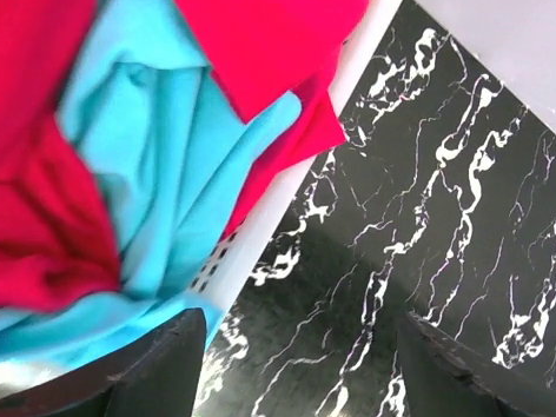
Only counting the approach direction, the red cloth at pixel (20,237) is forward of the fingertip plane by 0.05 m.
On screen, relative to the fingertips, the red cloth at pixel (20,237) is higher.
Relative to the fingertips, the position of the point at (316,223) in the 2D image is higher.
